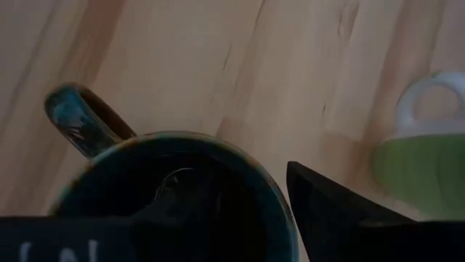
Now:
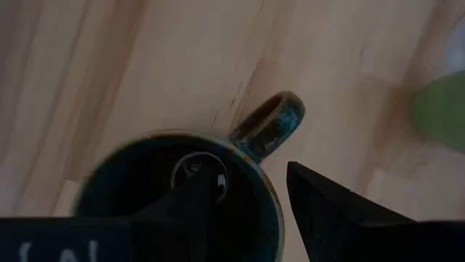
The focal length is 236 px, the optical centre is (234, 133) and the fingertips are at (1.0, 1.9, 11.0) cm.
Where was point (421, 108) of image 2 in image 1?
[381, 165]
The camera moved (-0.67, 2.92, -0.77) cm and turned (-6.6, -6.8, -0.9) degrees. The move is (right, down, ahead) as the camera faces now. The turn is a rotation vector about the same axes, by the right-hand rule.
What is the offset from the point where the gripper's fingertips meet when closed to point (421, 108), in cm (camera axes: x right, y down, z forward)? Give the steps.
Same point in image 1: (381, 165)
Lens distortion: small
With the camera's turn undone = (381, 165) rotated by (6.6, 6.8, 0.9) degrees = (421, 142)
Parallax in y = 142 - 108 = 34 px
Pixels from centre = 142 - 133 = 9 px
Depth = (focal length * move down - pixels from centre * move ahead) / parallax = (236 * 2.92 - 9 * (-0.77)) / 34 = (689.12 - (-6.93)) / 34 = 696.05 / 34 = 20.5 cm
Right of the camera: about 16.5 cm
Down from the camera: about -2.2 cm
From the fingertips = (right, down, depth) - fingertips = (16.5, -2.2, 20.5) - (1.0, 1.9, 11.0) = (15.5, -4.1, 9.5) cm
Is that point where the fingertips would close? no
